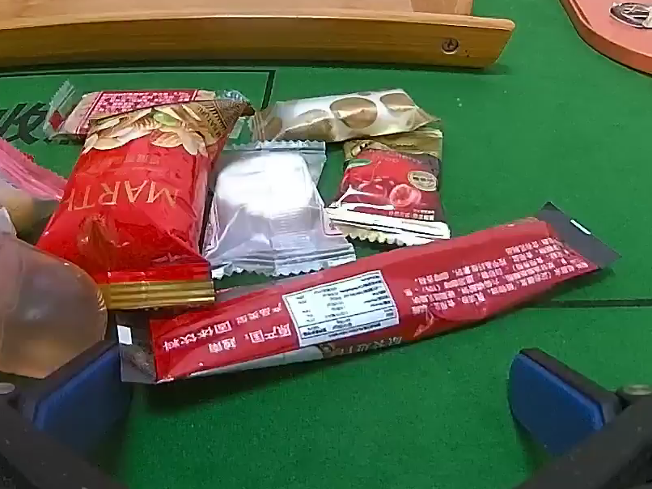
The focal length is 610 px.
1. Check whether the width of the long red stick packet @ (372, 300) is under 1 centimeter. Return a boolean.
false
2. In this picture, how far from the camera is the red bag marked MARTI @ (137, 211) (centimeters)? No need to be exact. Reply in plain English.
The distance between the lens and the red bag marked MARTI @ (137, 211) is 16 centimeters.
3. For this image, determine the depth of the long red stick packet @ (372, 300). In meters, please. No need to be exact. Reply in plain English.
Looking through the camera, the long red stick packet @ (372, 300) is about 0.16 meters away.
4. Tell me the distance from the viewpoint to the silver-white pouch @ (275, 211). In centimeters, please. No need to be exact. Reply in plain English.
The estimated depth of the silver-white pouch @ (275, 211) from the camera is 18 centimeters.
